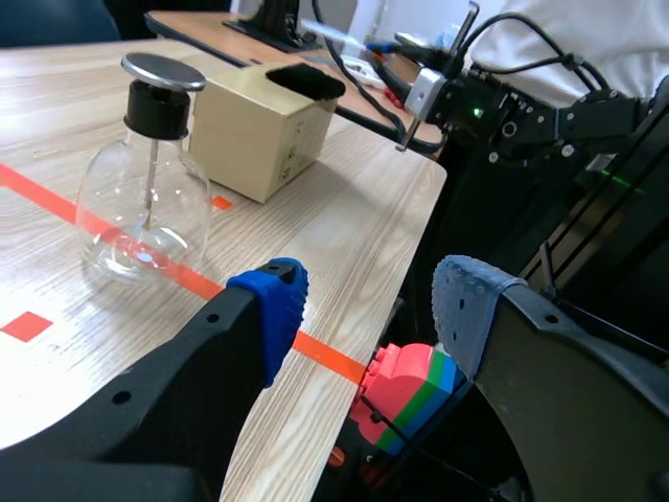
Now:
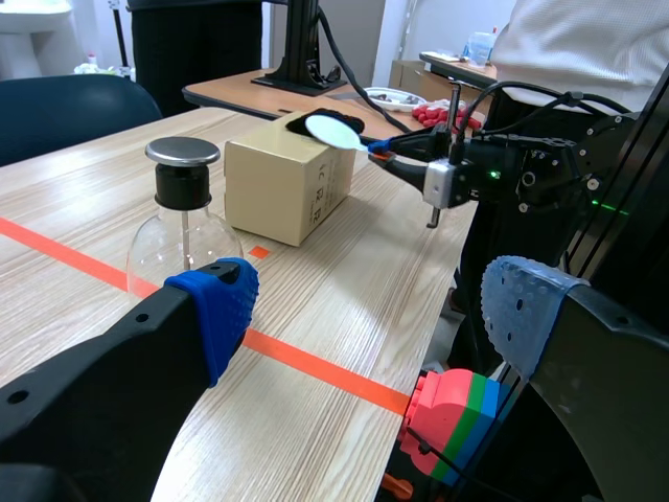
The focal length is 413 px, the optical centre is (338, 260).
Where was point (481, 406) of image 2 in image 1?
[439, 381]
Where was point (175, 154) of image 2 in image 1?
[156, 72]
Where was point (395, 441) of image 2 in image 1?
[349, 409]
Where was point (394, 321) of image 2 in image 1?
[356, 290]
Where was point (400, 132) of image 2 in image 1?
[373, 108]
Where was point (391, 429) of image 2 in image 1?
[346, 396]
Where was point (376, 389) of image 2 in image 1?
[334, 356]
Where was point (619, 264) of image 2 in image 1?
[610, 256]
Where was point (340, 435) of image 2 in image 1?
[295, 398]
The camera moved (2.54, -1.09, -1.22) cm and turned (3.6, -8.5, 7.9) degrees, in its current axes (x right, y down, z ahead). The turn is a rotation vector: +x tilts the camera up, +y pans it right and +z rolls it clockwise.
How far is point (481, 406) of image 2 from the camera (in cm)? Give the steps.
Match in image 1: (439, 381)
Lens distortion: small
Corrected for the turn = (439, 381) rotated by (-3.6, 8.5, -7.9) degrees = (529, 396)
Shift in x = 529 - 481 = 48 px
Pixels from centre = 529 - 338 = 191 px
Depth = (focal length × move right - pixels from centre × move ahead) / shift = (413 × 2.54 - 191 × (-1.22)) / 48 = (1049.02 - (-233.02)) / 48 = 1282.04 / 48 = 26.7 cm
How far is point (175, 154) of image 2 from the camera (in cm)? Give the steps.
Match in image 1: (156, 72)
Lens distortion: small
Corrected for the turn = (156, 72) rotated by (-3.6, 8.5, -7.9) degrees = (208, 132)
Shift in x = 208 - 175 = 33 px
Pixels from centre = 208 - 338 = -130 px
Depth = (focal length × move right - pixels from centre × move ahead) / shift = (413 × 2.54 - (-130) × (-1.22)) / 33 = (1049.02 - 158.6) / 33 = 890.42 / 33 = 27.0 cm
